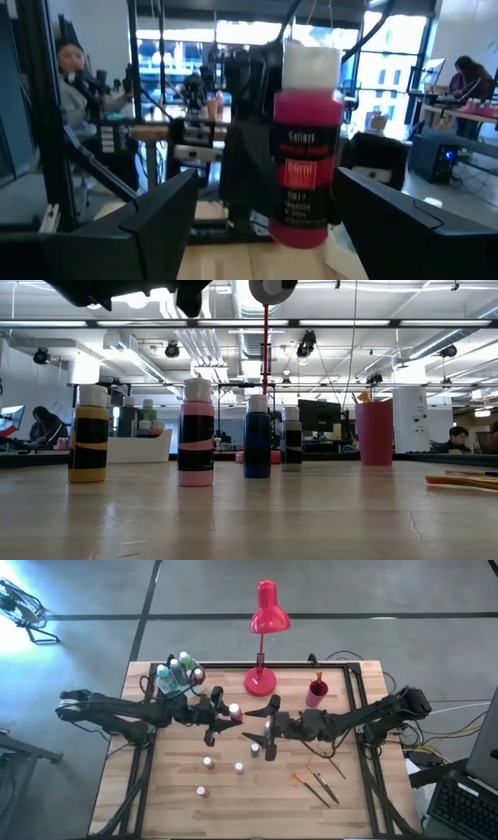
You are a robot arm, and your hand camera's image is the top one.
Looking at the image, does the bottle near <307, 156> sit to the right of the end effector? Return a boolean.
true

Tell me how much farther the gripper must advance to line up with the bottle near <307, 156>.
I'd say 0.013 meters.

